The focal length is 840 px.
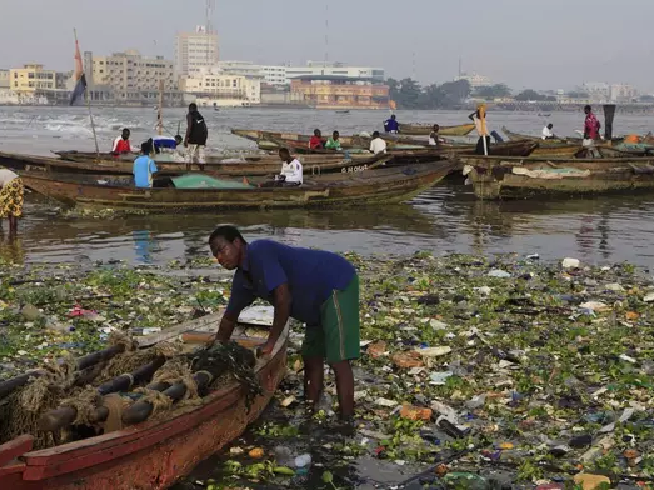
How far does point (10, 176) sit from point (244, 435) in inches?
386

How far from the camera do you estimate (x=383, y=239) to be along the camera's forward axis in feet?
47.3

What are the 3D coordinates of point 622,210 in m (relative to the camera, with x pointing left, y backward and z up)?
(-6.75, -18.98, 0.79)

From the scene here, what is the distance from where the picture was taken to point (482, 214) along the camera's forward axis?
1813 centimetres

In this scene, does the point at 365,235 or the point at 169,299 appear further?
the point at 365,235

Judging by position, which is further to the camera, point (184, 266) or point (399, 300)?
point (184, 266)

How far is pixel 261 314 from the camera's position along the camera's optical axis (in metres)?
6.85

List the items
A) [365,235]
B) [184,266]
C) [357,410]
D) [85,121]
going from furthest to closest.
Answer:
[85,121] → [365,235] → [184,266] → [357,410]

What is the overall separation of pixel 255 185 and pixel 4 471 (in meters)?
13.5

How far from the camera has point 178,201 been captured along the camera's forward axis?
52.9ft

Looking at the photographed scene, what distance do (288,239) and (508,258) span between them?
3944 millimetres

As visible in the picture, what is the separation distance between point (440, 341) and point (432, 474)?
248cm

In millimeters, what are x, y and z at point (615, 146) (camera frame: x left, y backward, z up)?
(-8977, -25780, 3051)

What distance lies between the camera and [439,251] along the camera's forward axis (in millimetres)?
13168

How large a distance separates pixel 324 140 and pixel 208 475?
2162cm

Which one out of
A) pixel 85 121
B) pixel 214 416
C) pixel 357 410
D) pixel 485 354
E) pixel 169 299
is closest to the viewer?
pixel 214 416

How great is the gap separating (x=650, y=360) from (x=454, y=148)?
17.4m

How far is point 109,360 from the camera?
5.47 meters

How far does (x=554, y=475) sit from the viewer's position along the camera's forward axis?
4975 mm

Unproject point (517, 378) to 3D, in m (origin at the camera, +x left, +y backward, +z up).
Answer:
(-1.49, -6.54, -1.05)

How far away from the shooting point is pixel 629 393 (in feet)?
20.3

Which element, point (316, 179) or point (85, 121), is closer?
point (316, 179)

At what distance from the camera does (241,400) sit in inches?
209
